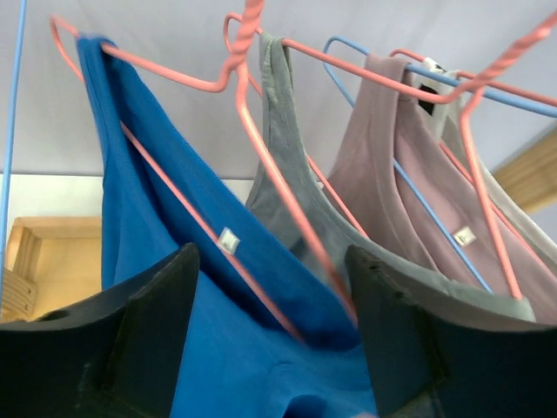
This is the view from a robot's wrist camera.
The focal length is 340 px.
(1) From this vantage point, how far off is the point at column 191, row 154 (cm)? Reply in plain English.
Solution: Approximately 19.9 cm.
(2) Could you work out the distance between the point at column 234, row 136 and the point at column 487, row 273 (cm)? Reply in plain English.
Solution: About 42.9 cm.
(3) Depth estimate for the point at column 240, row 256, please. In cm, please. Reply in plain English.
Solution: Maybe 20.6 cm.
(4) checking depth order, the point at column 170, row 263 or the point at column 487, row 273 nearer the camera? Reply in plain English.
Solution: The point at column 170, row 263 is the nearer one.
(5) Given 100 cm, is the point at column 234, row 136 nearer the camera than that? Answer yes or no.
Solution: yes
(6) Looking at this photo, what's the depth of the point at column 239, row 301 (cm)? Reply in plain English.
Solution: It's 23.6 cm away.
